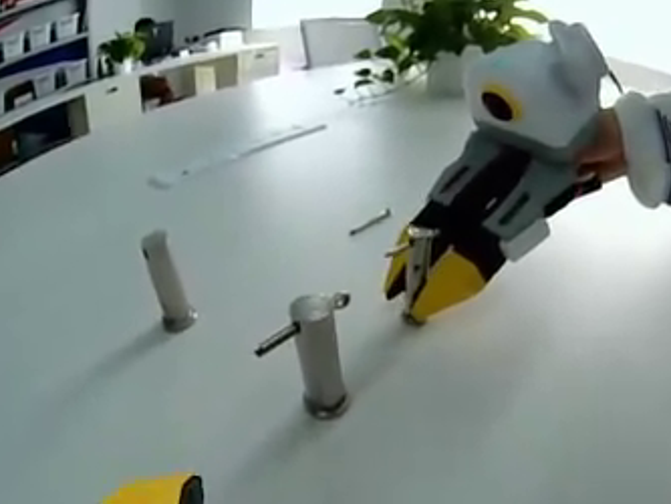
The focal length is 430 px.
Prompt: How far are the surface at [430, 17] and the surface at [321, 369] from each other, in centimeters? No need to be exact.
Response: Approx. 87 cm.

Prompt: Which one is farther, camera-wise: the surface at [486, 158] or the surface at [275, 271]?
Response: The surface at [275, 271].

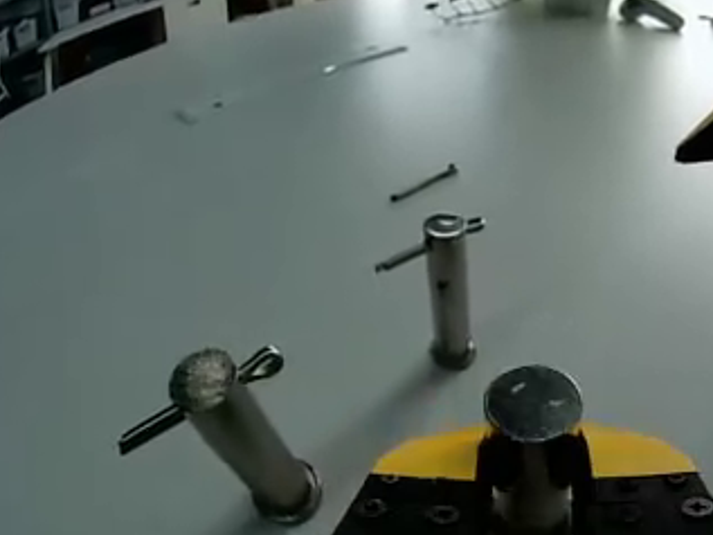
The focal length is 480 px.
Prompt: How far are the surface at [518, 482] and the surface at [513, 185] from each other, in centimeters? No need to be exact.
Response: Approx. 22 cm.

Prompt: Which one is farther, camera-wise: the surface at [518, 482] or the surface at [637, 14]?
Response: The surface at [637, 14].

